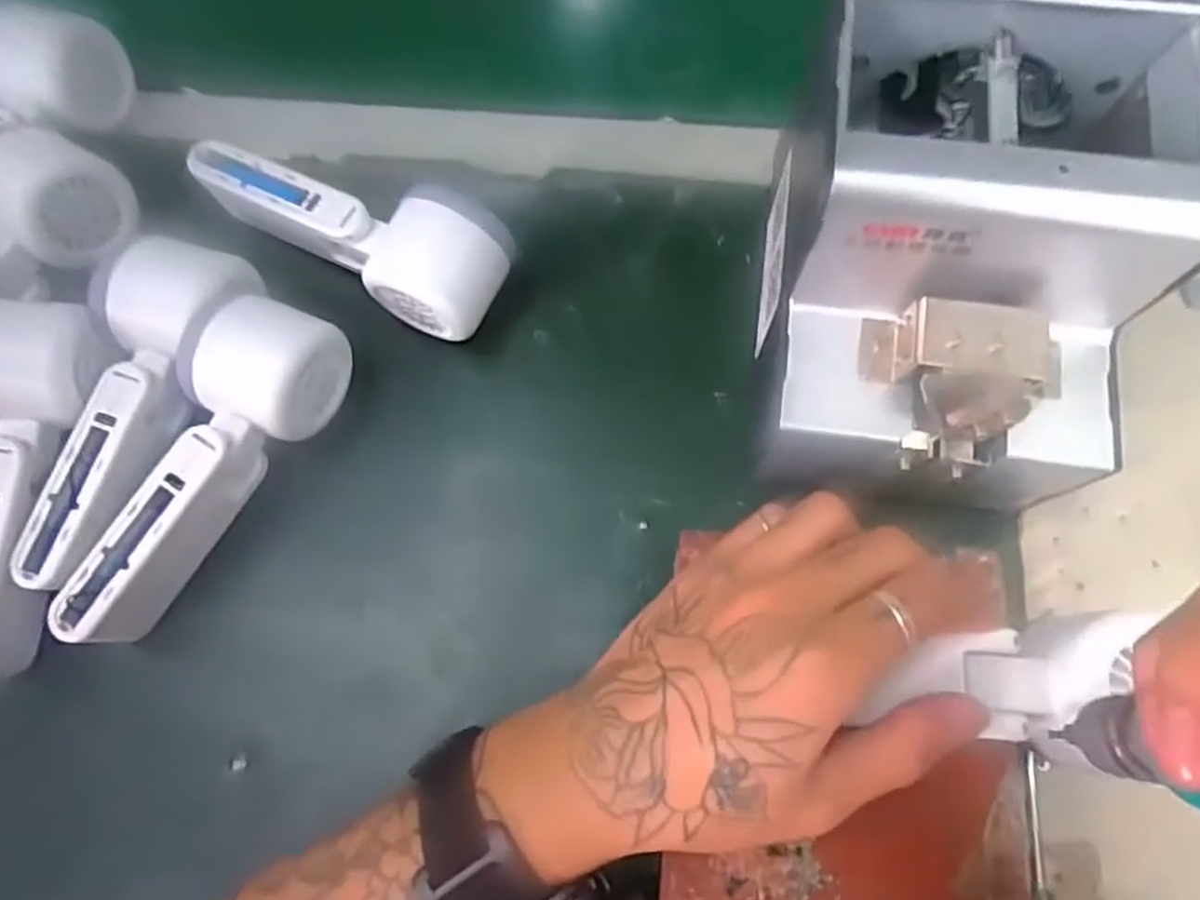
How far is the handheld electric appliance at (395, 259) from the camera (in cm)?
36.3
